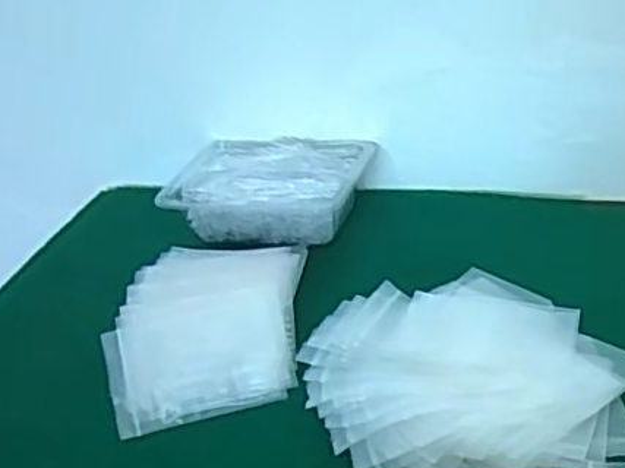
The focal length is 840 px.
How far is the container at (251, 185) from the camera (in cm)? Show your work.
Opposite edges: (156, 196), (353, 201)
True size ~ 18.4 cm
Size in the image = sqrt((353 - 156)**2 + (201 - 196)**2) = 197 px
Distance from the camera = focal length * true size / size in the image = 840 * 18.4 / 197 = 78.5 cm
